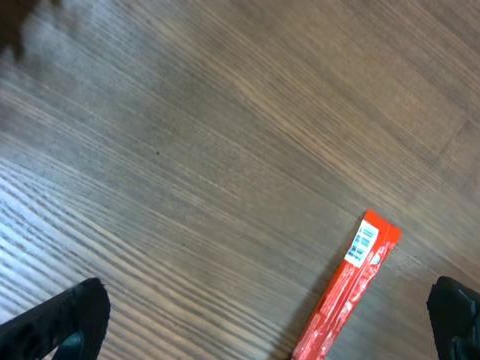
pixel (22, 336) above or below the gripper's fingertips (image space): below
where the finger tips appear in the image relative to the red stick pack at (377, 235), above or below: below
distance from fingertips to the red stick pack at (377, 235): 17.8 centimetres
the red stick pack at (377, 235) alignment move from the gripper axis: 8.3 centimetres right, then 7.7 centimetres down
